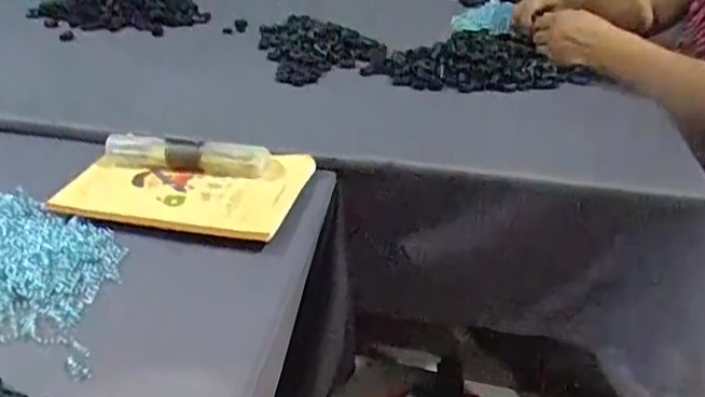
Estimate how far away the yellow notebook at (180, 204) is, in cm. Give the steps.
Opposite edges: (49, 199), (297, 197)
Physical span ~ 23.2 cm
Apparent span = sqrt((297 - 49)**2 + (199 - 197)**2) = 248 px
Focal length ~ 600 px
Distance from the camera = focal length * physical span / apparent span = 600 * 23.2 / 248 = 56.1 cm
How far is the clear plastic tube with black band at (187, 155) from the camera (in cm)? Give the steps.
Opposite edges: (105, 148), (268, 163)
Physical span ~ 15.8 cm
Apparent span = sqrt((268 - 105)**2 + (163 - 148)**2) = 164 px
Distance from the camera = focal length * physical span / apparent span = 600 * 15.8 / 164 = 57.8 cm
